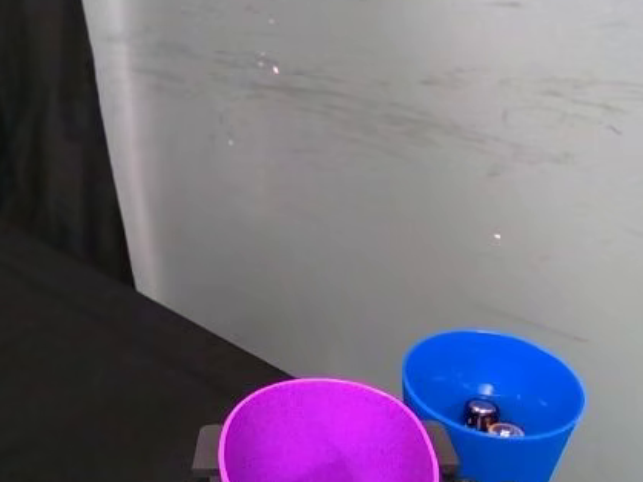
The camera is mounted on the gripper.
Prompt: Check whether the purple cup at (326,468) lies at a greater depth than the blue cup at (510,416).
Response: No.

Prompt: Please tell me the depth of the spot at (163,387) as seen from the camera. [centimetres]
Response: 47.6

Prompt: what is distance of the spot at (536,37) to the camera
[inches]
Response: 23.2

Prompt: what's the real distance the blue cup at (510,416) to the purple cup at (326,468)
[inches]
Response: 4.1

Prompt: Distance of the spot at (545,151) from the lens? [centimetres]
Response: 61.8

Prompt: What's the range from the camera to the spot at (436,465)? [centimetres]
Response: 14.4

